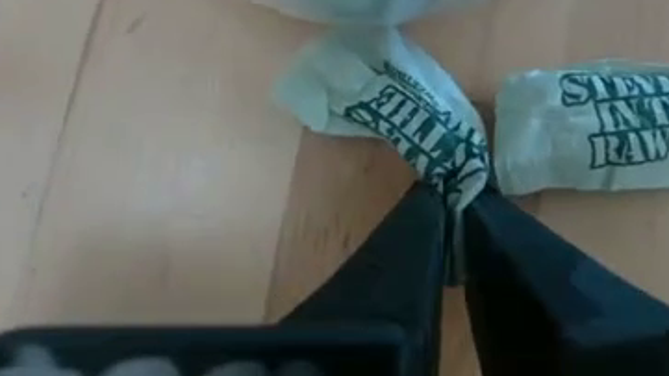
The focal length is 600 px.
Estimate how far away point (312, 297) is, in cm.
6.5
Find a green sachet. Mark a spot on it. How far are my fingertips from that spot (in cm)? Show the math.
Where the fingertips would meet: at (458, 211), depth: about 11.0 cm
Green sachet: at (610, 125), depth: about 10.2 cm
Forward = object depth - fingertip depth = 10.2 - 11.0 = -0.8 cm
Right of the fingertips: about 2.5 cm
Down from the fingertips: about -1.6 cm
Total distance = sqrt(forward^2 + right^2 + down^2) = sqrt((-0.8)^2 + 2.5^2 + (-1.6)^2) = 3.1 cm
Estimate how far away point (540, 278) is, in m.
0.069
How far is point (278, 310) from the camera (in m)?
0.103
